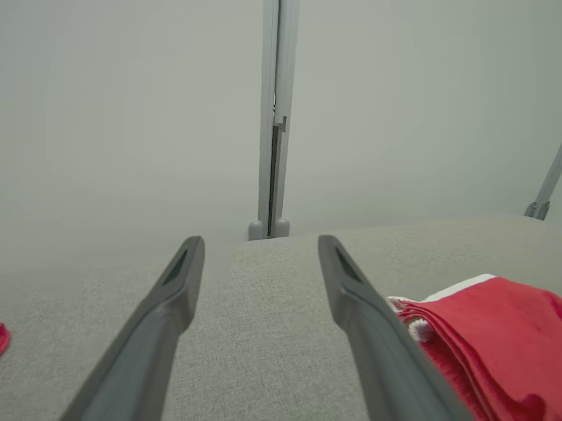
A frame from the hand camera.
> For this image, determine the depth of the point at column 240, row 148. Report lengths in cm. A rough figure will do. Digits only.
67
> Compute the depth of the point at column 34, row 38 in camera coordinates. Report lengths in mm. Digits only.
473
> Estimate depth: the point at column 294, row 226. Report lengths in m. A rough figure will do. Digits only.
0.81
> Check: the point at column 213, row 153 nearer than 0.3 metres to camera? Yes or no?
no
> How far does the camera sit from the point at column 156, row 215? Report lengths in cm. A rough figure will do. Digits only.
67
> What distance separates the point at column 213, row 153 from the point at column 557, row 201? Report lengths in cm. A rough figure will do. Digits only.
126
